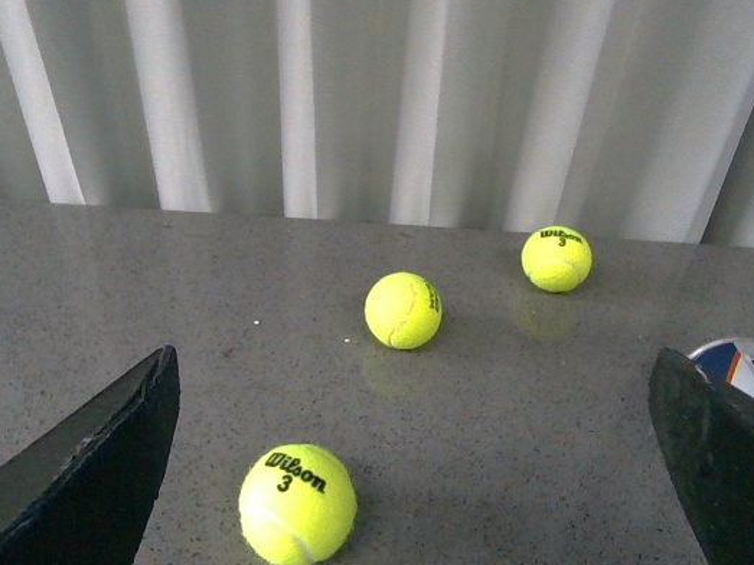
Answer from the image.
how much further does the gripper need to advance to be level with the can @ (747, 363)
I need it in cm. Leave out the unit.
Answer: 22.3
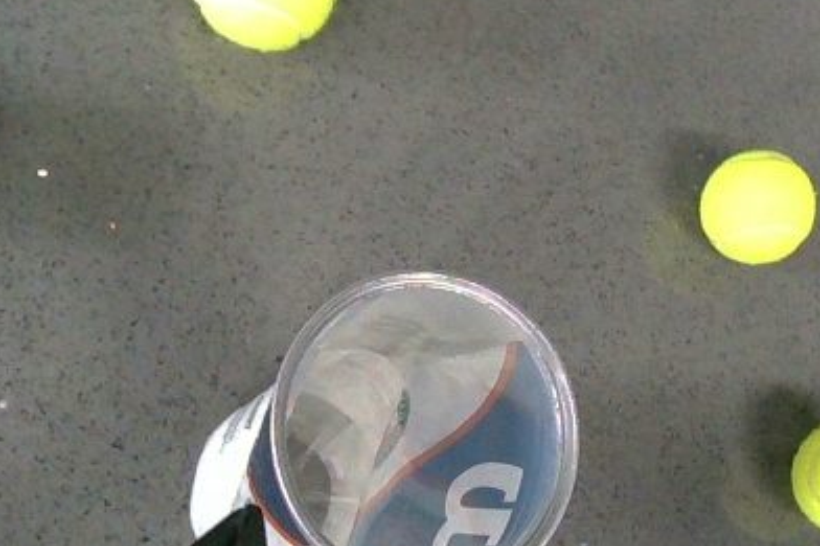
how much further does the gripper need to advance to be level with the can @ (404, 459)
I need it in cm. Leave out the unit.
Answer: 8.9
